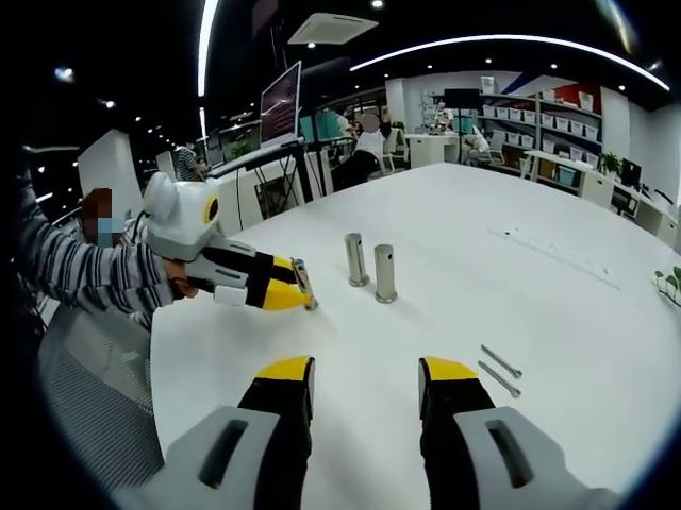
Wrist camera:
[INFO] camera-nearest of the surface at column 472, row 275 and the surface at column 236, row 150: surface at column 472, row 275
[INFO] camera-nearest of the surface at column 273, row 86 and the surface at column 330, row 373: surface at column 330, row 373
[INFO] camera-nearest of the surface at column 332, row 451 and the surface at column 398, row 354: surface at column 332, row 451
